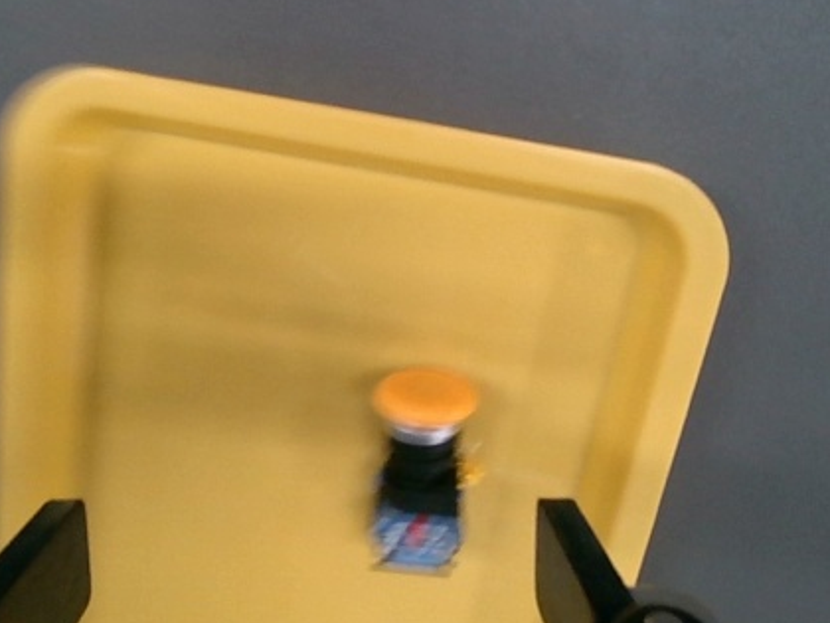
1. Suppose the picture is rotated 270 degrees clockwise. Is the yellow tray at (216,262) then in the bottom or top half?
bottom
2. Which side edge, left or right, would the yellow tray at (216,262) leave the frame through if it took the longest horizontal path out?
right
